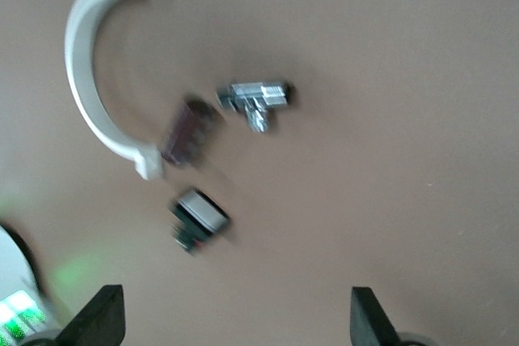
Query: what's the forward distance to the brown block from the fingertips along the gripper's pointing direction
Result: Roughly 17.9 cm.
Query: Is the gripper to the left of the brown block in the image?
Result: No.
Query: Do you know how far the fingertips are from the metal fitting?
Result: approx 17.9 cm
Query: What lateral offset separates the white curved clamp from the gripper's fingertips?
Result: That's 16.8 cm to the left.
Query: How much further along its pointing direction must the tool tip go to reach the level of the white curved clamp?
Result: About 24.8 cm.
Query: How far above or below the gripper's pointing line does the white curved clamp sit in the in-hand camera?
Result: Looks like 12.7 cm up.
